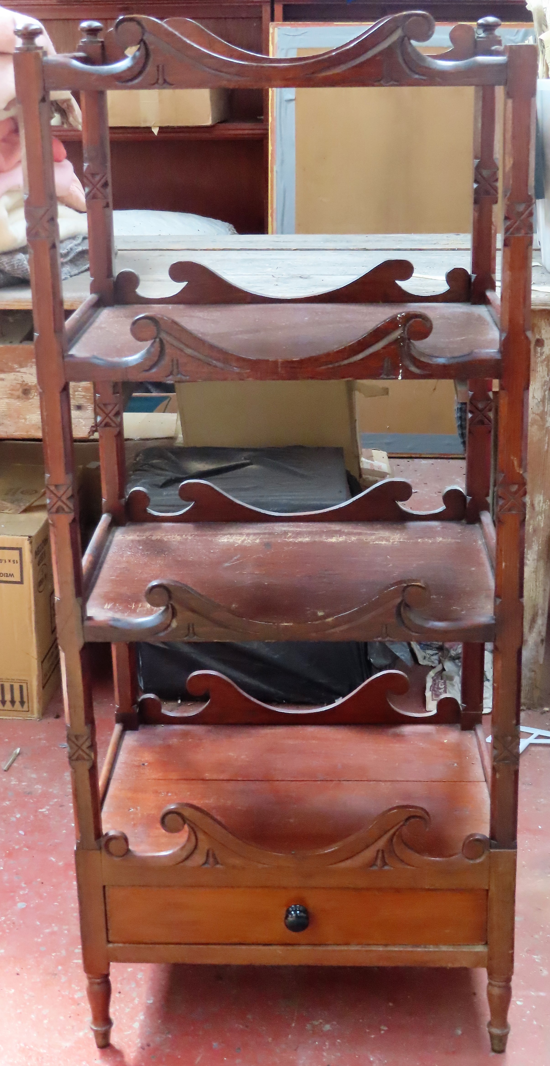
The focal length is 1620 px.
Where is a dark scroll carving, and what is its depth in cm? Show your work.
Pixel: (264, 72)
Edges: (44, 63), (504, 60)
Span in pixels = √((504 - 44)² + (63 - 60)²) = 460 px
Actual span ≈ 57.3 cm
Depth = focal length × actual span / span in pixels = 1620 × 57.3 / 460 = 201.8 cm
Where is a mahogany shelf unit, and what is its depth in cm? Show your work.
Pixel: (224, 565)
Edges: (269, 58), (306, 960)
Span in pixels = √((306 - 269)² + (960 - 58)²) = 903 px
Actual span ≈ 131.6 cm
Depth = focal length × actual span / span in pixels = 1620 × 131.6 / 903 = 236.1 cm
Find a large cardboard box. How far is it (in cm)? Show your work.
Pixel: (167, 107)
Edges: (107, 108), (228, 106)
Span in pixels = √((228 - 107)² + (108 - 106)²) = 121 px
Actual span ≈ 33.9 cm
Depth = focal length × actual span / span in pixels = 1620 × 33.9 / 121 = 453.9 cm
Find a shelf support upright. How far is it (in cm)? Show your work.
Pixel: (66, 510)
Edges: (29, 24), (103, 1039)
Span in pixels = √((103 - 29)² + (1039 - 24)²) = 1018 px
Actual span ≈ 137.2 cm
Depth = focal length × actual span / span in pixels = 1620 × 137.2 / 1018 = 218.3 cm
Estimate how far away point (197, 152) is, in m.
4.868
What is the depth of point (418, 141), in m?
4.283
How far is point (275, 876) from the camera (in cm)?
234.5
